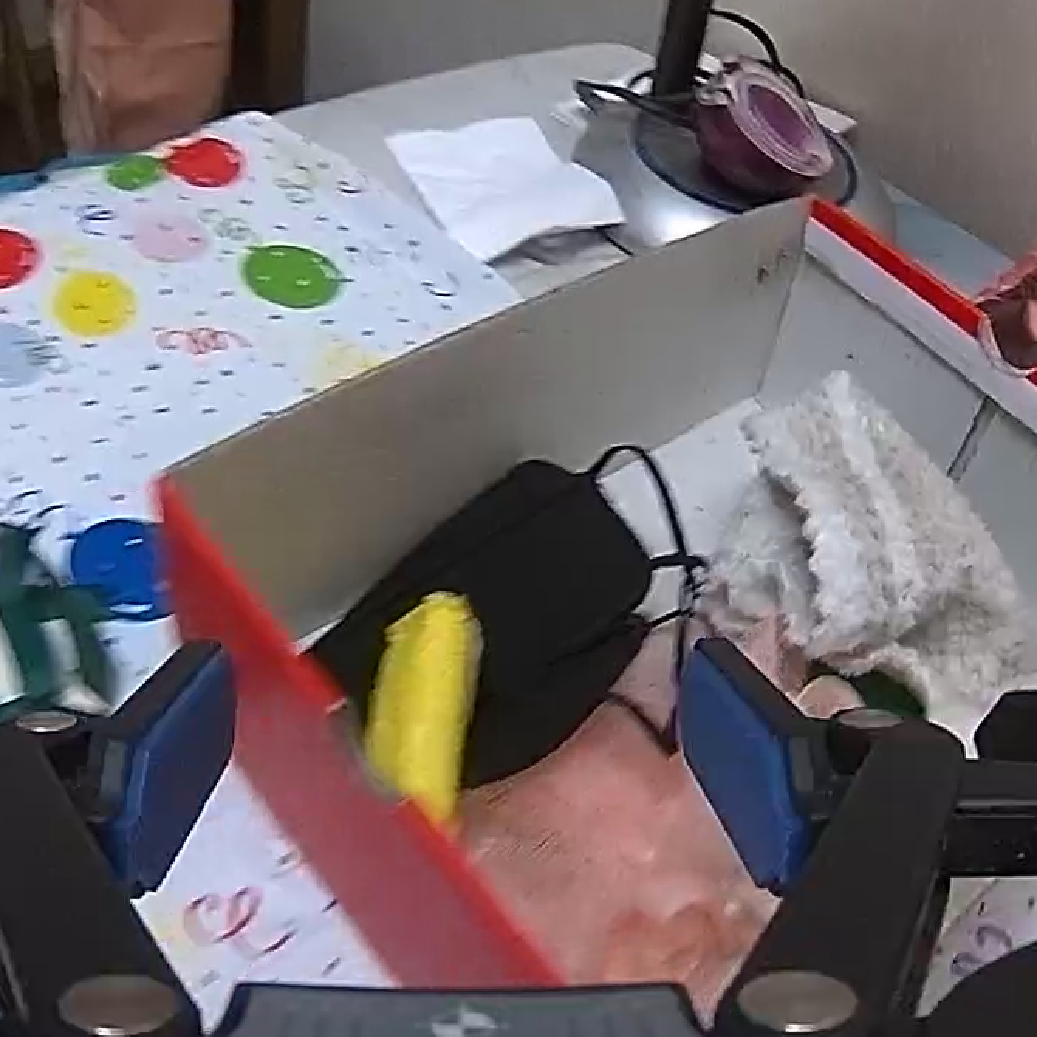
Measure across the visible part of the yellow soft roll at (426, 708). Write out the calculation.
Real size ~ 3.0 cm
Edge pixels: (369, 700), (473, 715)
Apparent size = sqrt((473 - 369)**2 + (715 - 700)**2) = 105 px
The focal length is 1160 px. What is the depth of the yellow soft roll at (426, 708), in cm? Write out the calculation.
Depth = focal length * real size / apparent size = 1160 * 3.0 / 105 = 33.1 cm
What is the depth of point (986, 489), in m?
0.40
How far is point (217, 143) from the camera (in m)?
0.59
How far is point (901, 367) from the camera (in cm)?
41.1
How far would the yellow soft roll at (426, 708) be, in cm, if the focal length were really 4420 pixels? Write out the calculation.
Depth = focal length * real size / apparent size = 4420 * 3.0 / 105 = 126.3 cm
